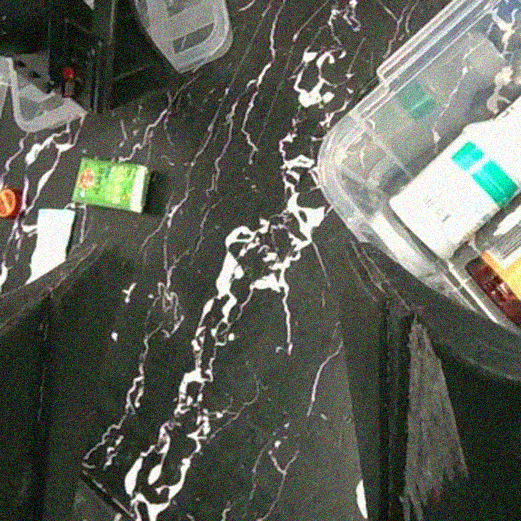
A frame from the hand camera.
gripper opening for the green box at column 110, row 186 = 36 mm
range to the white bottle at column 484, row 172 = 307 mm
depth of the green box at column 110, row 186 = 438 mm
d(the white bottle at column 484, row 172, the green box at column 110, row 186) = 262 mm
